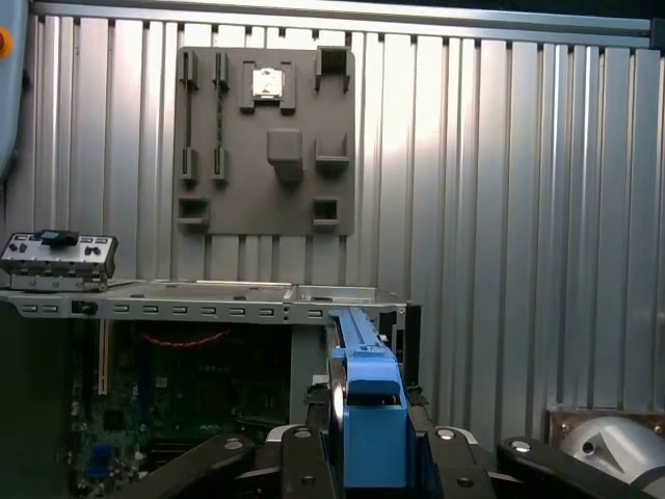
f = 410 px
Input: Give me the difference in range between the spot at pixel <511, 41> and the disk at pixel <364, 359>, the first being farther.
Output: 354 mm.
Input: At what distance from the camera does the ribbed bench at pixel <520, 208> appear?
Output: 505 mm.
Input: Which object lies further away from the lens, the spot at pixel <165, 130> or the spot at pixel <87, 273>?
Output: The spot at pixel <165, 130>.
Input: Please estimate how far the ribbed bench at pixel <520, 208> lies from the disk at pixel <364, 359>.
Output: 429 mm.
